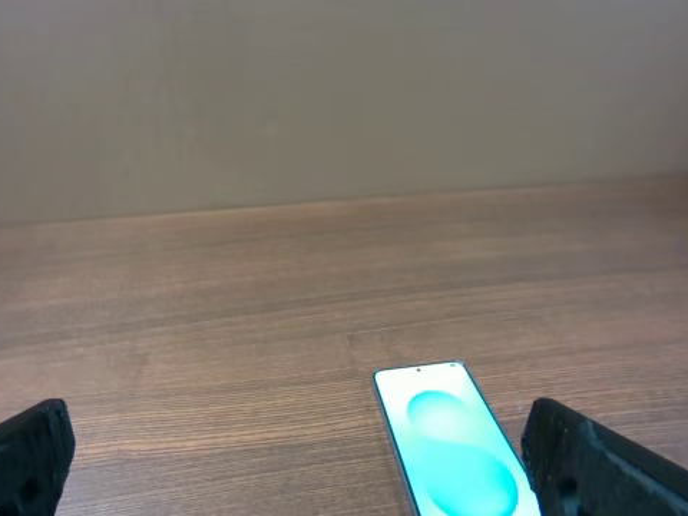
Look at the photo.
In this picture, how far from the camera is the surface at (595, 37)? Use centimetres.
Approx. 59.1 centimetres.

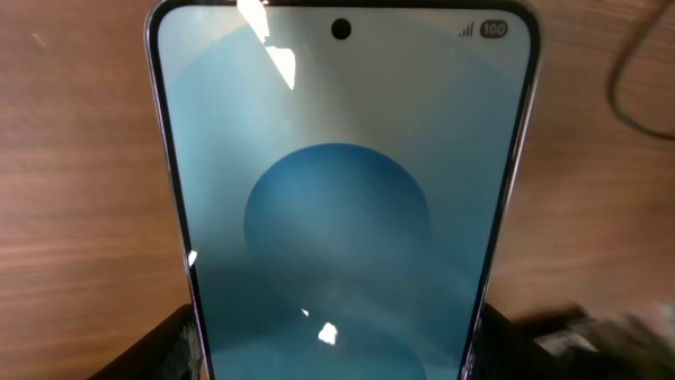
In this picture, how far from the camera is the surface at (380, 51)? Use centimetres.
Approx. 6.5 centimetres.

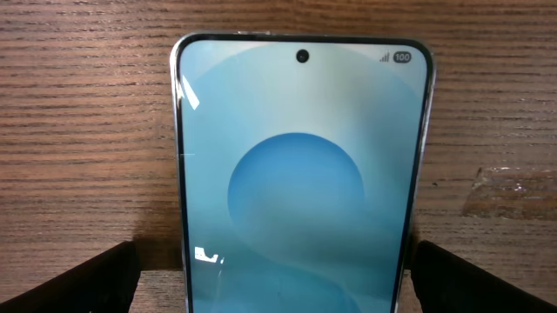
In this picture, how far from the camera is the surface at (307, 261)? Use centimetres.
Approx. 9.3 centimetres.

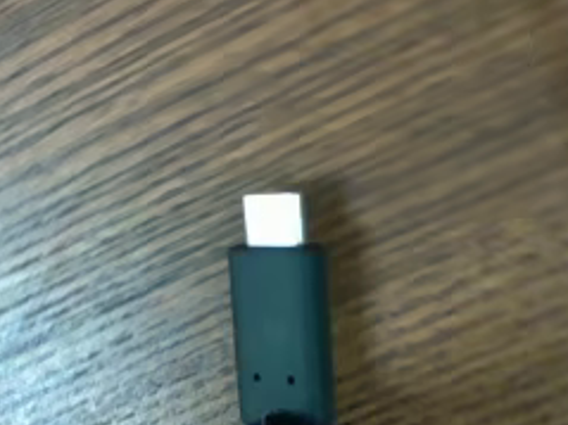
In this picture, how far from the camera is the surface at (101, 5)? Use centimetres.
Approx. 10.5 centimetres.

